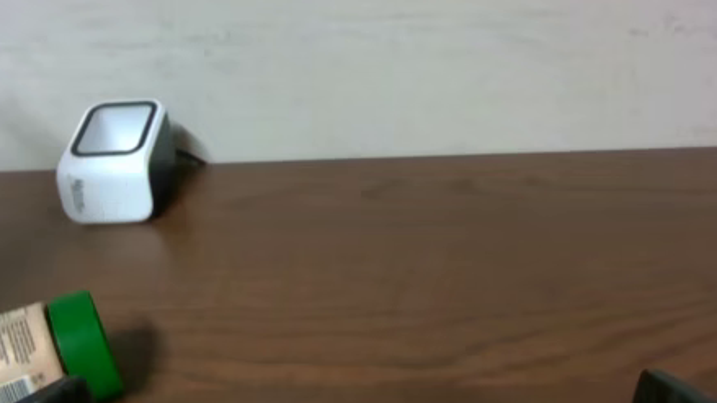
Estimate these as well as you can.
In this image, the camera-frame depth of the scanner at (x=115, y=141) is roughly 50 cm.
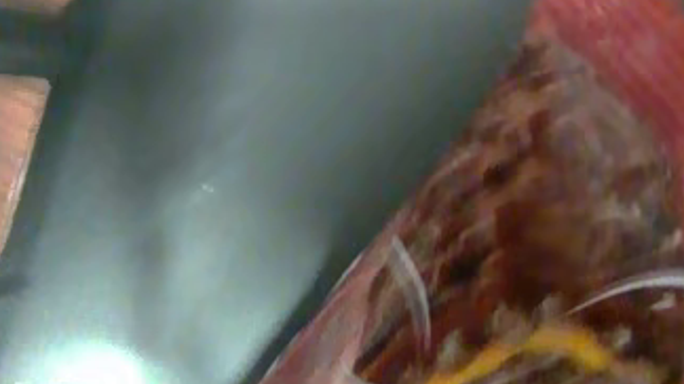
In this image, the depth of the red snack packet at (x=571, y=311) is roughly 8 cm.
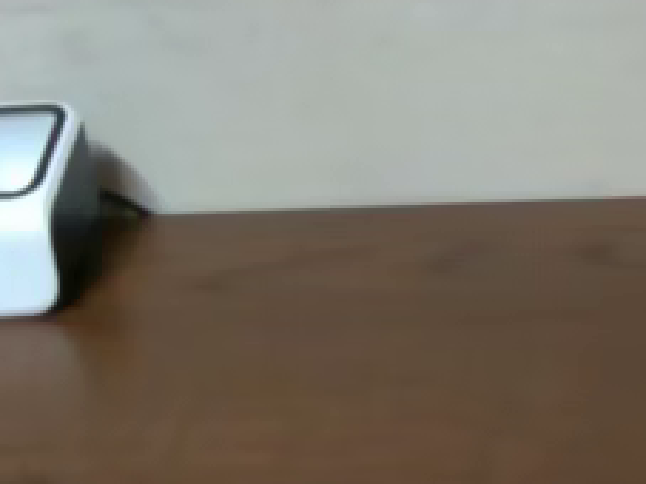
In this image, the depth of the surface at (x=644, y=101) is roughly 57 cm.
